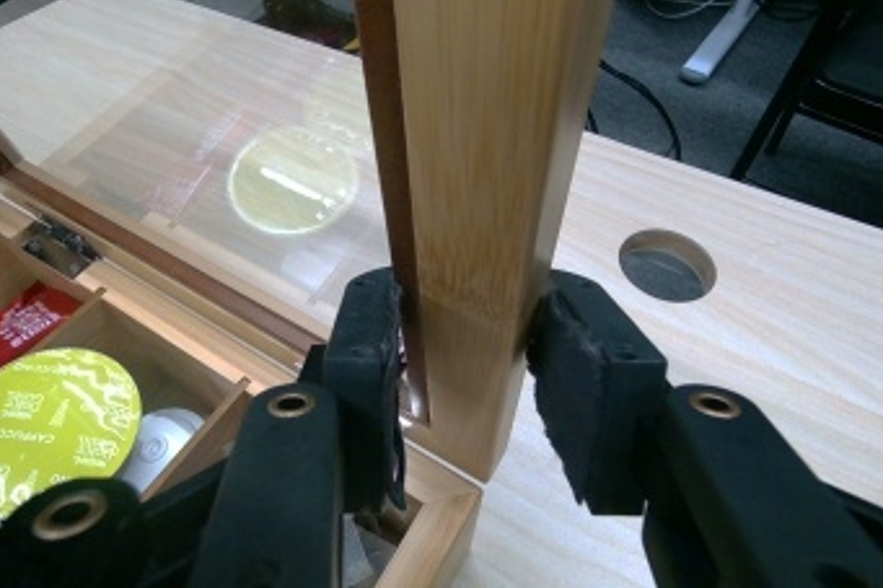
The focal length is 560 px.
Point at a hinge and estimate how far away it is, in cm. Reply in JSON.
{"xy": [55, 244], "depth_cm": 21.6}
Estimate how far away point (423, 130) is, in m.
0.064
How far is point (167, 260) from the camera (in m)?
0.198
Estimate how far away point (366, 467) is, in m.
0.072
